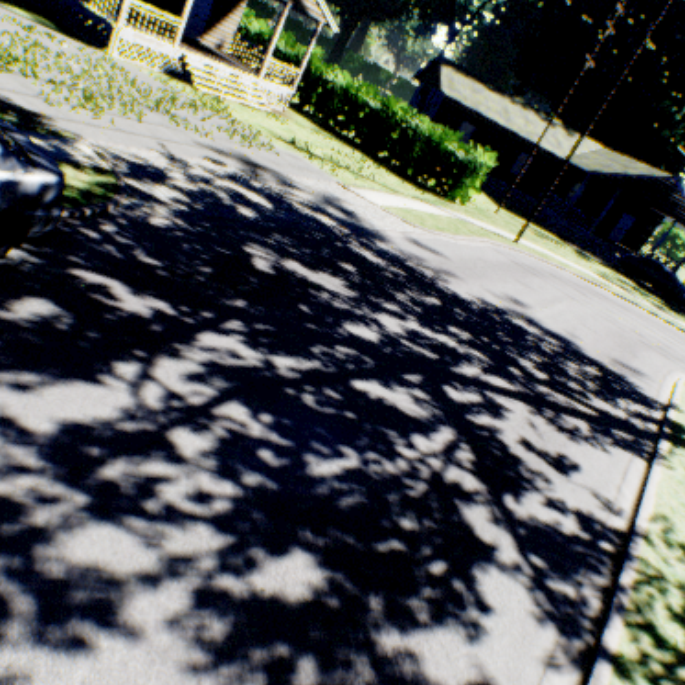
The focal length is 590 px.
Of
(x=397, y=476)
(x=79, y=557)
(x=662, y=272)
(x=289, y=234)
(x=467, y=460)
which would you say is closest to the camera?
(x=79, y=557)

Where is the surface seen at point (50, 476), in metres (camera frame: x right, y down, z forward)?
(-2.41, 1.10, 4.93)

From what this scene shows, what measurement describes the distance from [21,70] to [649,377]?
747 inches

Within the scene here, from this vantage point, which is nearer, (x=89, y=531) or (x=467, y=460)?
(x=89, y=531)

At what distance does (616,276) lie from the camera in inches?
1391

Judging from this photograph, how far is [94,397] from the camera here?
5.95 meters

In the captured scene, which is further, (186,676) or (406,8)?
(406,8)

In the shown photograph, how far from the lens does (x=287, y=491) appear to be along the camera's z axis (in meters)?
6.09

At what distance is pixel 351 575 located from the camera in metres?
5.53

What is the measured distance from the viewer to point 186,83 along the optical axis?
23368 mm

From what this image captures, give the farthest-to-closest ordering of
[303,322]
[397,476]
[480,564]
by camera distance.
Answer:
[303,322] → [397,476] → [480,564]

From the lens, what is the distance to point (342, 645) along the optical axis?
486cm

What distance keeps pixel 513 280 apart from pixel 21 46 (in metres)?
16.6

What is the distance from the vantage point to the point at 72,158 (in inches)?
424

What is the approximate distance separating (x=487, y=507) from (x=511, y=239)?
72.1 feet

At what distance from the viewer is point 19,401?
547 cm

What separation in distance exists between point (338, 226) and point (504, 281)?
22.0ft

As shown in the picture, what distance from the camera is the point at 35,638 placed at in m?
3.86

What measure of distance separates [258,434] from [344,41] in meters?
80.7

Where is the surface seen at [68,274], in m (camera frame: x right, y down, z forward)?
(-3.54, -0.89, 7.66)

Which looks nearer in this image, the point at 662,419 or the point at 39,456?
the point at 39,456

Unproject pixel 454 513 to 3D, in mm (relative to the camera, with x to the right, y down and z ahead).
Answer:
(1356, 2046, 7110)

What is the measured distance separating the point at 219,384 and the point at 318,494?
1851 millimetres
